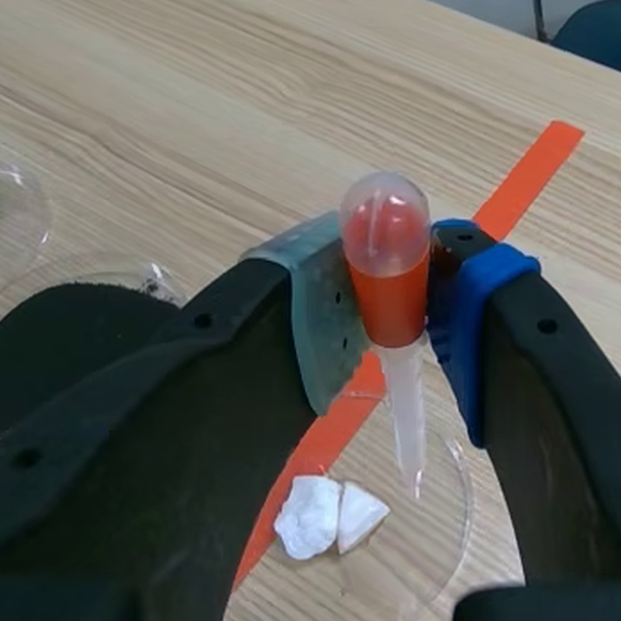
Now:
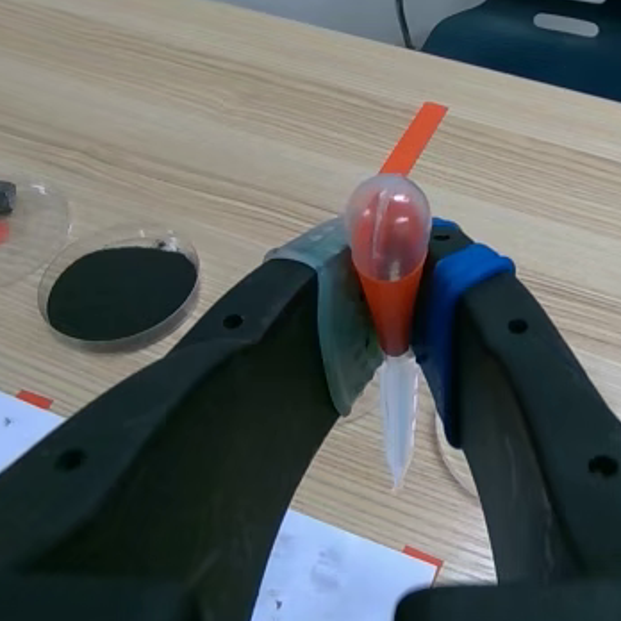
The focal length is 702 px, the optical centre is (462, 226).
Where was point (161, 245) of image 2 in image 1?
[152, 288]
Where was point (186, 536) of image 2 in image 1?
on the gripper
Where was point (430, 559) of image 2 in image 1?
out of view
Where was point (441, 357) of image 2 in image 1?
on the gripper
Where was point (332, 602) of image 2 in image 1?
out of view
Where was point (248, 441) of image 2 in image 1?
on the gripper
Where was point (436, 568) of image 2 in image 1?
out of view
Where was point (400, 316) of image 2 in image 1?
on the gripper
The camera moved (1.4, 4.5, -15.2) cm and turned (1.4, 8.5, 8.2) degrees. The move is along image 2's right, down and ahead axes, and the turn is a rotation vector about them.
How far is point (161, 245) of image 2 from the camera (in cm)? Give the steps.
In image 1: (152, 288)
Lens distortion: small
Corrected for the turn = (152, 288) rotated by (-1.4, -8.5, -8.2) degrees = (32, 366)
Disparity in x = 32 − 161 = -129 px
Pixels from centre = 32 − 462 = -430 px
Depth = (focal length × move right − pixels from centre × move ahead) / disparity = (702 × 1.4 − (-430) × (-15.2)) / (-129) = (982.8 − 6536) / (-129) = -5553.2 / (-129) = 43.0 cm
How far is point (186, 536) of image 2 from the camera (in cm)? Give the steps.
In image 1: it moves with the camera, so can't triangulate
Estimated depth ≈ 7.2 cm
